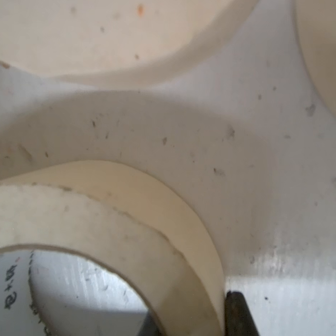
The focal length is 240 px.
> What's the distance to the point at <282, 211> from the camera position? A rough figure will do.
Maybe 10 centimeters.
> What's the distance from my viewpoint to the point at <219, 166>? A rough figure will do.
Close to 10 centimeters.
> Am I right that the point at <165, 291> is closer to the camera than the point at <18, 305>, or not? (yes/no)
Yes
> Let me know the depth of the point at <231, 37>. A rough figure will do.
Somewhere near 9 centimeters.
> i need the depth for the point at <17, 284>
A rough figure will do.
Roughly 11 centimeters from the viewpoint.
> Determine whether the point at <113, 307> is positioned at a distance of less than 30 centimeters from the camera. (yes/no)
Yes
> Find the distance between the point at <18, 305> and the point at <231, 37>. A rough figure will do.
~14 centimeters
